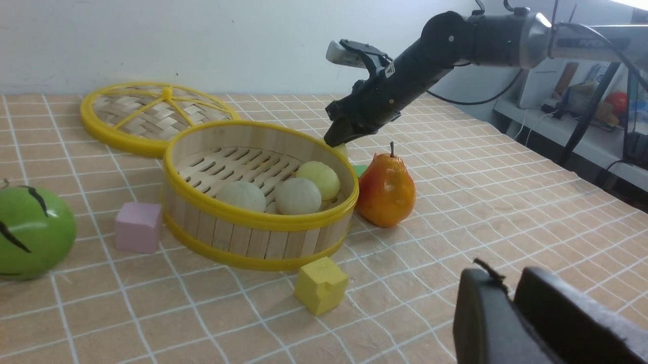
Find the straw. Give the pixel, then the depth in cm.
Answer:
straw not visible
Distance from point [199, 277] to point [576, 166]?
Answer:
approx. 112cm
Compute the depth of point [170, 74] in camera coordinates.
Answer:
approx. 78cm
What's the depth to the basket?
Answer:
approx. 42cm
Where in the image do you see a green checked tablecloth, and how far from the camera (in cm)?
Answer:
not visible
